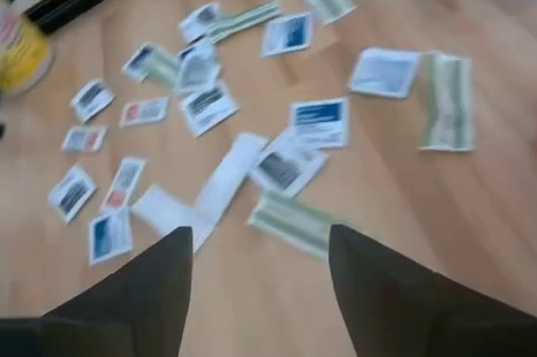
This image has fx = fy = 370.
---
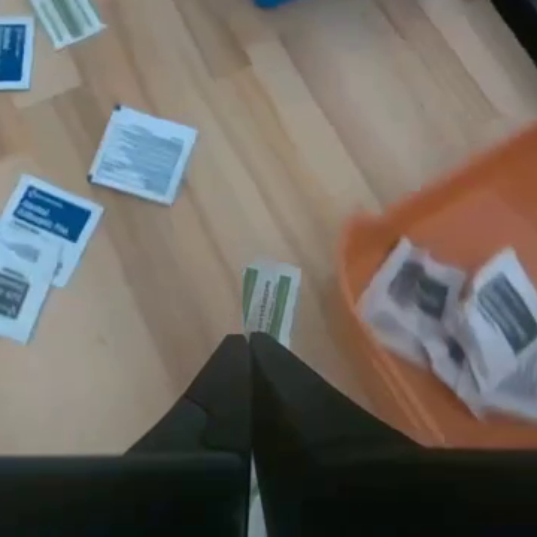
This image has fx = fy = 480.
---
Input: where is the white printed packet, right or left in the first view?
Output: right
